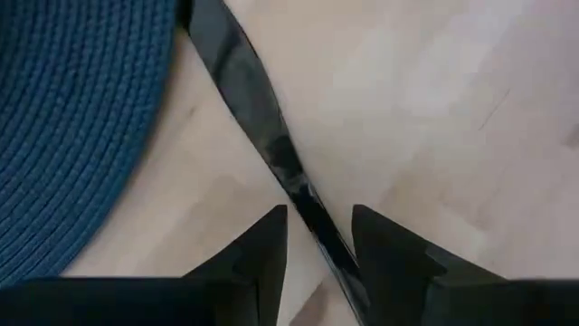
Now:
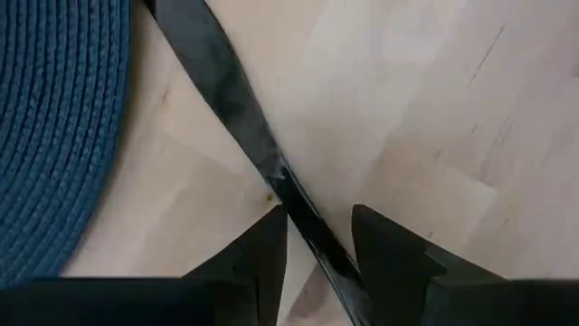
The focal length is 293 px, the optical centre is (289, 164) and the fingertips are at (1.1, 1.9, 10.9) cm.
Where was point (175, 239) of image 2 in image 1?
[184, 247]
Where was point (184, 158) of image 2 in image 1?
[202, 173]
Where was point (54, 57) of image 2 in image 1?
[88, 60]
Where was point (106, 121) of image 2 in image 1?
[132, 129]
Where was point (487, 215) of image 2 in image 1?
[475, 255]
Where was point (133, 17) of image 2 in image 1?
[174, 38]
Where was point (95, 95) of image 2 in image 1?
[125, 103]
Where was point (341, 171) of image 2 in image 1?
[357, 198]
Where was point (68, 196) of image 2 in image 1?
[83, 195]
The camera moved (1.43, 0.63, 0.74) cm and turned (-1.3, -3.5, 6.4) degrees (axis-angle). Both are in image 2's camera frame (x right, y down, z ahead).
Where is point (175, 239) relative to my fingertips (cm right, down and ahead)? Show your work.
In image 1: (184, 247)
Lens distortion: small
With the camera's turn undone = (184, 247) rotated by (1.3, 3.5, -6.4) degrees = (214, 248)
Disparity in x = 214 - 175 = 39 px
Pixels from centre = 214 - 289 = -75 px
Depth = (focal length * move right - pixels from centre * move ahead) / disparity = (293 * 1.43 - (-75) * 0.74) / 39 = (418.99 - (-55.5)) / 39 = 474.49 / 39 = 12.2 cm
Right of the camera = (x - centre x) * depth / focal length = (175 - 289) * 12.2 / 293 = -4.7 cm
Down from the camera = (y - centre y) * depth / focal length = (239 - 164) * 12.2 / 293 = 3.1 cm
From the fingertips = (right, down, depth) - fingertips = (-4.7, 3.1, 12.2) - (1.1, 1.9, 10.9) = (-5.8, 1.2, 1.3) cm
Would closing now pinch that exact spot? no
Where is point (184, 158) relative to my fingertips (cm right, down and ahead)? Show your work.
In image 1: (202, 173)
Lens distortion: small
With the camera's turn undone = (202, 173) rotated by (1.3, 3.5, -6.4) degrees = (222, 175)
Disparity in x = 222 - 184 = 38 px
Pixels from centre = 222 - 289 = -67 px
Depth = (focal length * move right - pixels from centre * move ahead) / disparity = (293 * 1.43 - (-67) * 0.74) / 38 = (418.99 - (-49.58)) / 38 = 468.57 / 38 = 12.3 cm
Right of the camera = (x - centre x) * depth / focal length = (184 - 289) * 12.3 / 293 = -4.4 cm
Down from the camera = (y - centre y) * depth / focal length = (158 - 164) * 12.3 / 293 = -0.3 cm
From the fingertips = (right, down, depth) - fingertips = (-4.4, -0.3, 12.3) - (1.1, 1.9, 10.9) = (-5.5, -2.2, 1.4) cm
Would closing now pinch that exact spot? no
